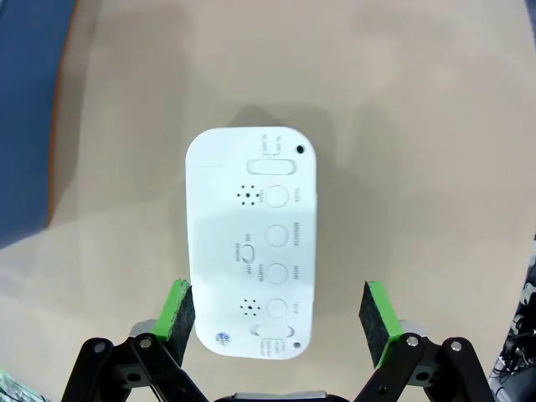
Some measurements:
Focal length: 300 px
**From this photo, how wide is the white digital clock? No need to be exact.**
About 0.07 m.

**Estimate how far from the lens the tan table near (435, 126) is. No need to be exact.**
About 0.19 m.

